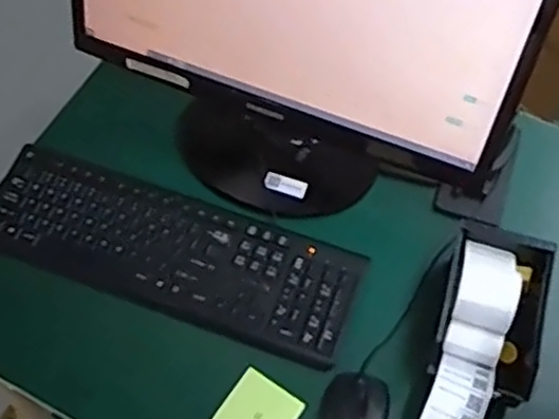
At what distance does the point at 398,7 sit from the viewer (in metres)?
0.722

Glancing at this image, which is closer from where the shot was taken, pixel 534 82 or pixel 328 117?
pixel 328 117

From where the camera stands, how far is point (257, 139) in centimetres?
96.0

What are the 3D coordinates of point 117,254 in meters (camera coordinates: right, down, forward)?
(-0.188, 0.053, 0.859)

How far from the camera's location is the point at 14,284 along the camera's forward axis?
33.97 inches

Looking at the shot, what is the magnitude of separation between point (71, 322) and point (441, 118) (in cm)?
47.3

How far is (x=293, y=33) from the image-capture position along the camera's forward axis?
2.601 feet

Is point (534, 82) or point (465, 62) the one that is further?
point (534, 82)

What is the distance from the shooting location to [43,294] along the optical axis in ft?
2.814

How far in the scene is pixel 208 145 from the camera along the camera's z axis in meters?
0.985

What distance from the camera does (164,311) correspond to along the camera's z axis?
2.763 feet

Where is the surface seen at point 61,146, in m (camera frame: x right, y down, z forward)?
(-0.306, -0.089, 1.037)

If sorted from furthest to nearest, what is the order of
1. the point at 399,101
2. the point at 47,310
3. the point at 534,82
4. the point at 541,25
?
1. the point at 534,82
2. the point at 47,310
3. the point at 399,101
4. the point at 541,25

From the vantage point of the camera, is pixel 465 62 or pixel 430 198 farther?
pixel 430 198

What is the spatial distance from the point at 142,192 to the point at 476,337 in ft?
1.370

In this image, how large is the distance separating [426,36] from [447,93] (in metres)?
0.062

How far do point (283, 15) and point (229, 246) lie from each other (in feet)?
0.878

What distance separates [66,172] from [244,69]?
259 millimetres

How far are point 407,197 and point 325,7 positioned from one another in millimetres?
271

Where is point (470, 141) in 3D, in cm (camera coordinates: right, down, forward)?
(19.8, -7.0, 76.1)

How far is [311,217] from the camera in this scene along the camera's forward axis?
886 millimetres

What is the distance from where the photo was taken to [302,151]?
92.5 centimetres

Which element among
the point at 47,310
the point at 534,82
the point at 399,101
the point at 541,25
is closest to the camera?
the point at 541,25
